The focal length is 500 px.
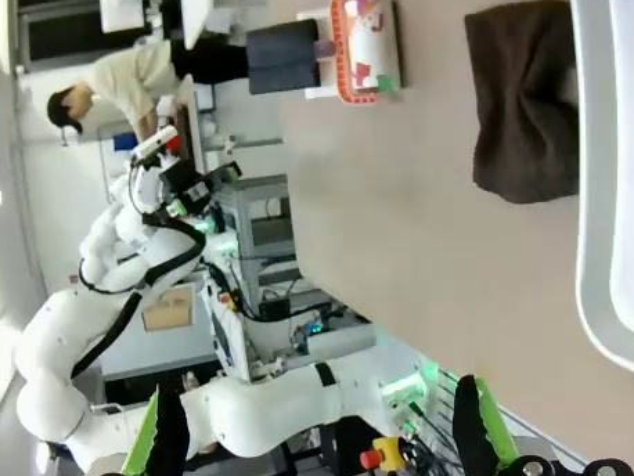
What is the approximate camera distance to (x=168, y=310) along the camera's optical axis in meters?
3.251

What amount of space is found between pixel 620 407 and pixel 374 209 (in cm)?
43.3

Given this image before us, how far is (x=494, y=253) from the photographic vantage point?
0.465m

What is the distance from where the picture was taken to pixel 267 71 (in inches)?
23.00

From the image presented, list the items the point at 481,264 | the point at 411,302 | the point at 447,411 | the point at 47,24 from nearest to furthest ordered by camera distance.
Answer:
the point at 481,264 → the point at 411,302 → the point at 447,411 → the point at 47,24

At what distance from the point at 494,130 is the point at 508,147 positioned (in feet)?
0.085

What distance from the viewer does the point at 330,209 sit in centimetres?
84.6

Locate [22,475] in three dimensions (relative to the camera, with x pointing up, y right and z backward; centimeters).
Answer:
(-197.3, -243.0, -335.2)

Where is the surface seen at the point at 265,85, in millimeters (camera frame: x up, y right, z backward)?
(186, -62, -591)

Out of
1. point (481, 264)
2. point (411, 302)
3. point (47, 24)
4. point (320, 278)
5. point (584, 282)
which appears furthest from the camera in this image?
point (47, 24)

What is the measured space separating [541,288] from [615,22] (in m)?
0.229

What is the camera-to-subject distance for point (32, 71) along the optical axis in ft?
17.316

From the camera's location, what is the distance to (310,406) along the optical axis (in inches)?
33.01

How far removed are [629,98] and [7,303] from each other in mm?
5130

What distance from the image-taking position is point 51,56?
17.409ft

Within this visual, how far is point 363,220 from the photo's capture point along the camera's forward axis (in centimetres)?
73.0

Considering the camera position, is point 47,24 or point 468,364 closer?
point 468,364

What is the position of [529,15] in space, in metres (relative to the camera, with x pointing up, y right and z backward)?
(0.178, 0.172, -0.354)

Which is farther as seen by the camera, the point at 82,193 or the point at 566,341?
the point at 82,193

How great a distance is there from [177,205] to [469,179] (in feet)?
1.630

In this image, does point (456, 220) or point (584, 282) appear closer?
point (584, 282)

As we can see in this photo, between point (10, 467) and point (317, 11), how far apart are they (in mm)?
4096

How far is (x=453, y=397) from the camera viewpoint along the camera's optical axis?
828 mm
